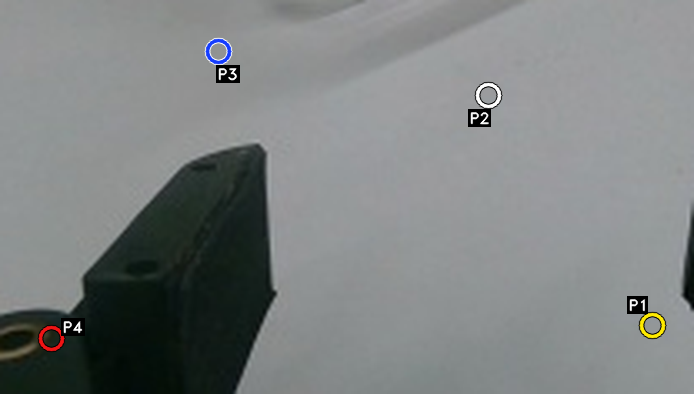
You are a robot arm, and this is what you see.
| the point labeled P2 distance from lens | 21.8 centimetres. |
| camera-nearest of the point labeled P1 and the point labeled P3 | The point labeled P1. |
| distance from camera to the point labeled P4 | 7.0 centimetres. |
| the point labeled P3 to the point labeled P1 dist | 15.2 centimetres. |
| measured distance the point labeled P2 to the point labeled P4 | 17.0 centimetres. |
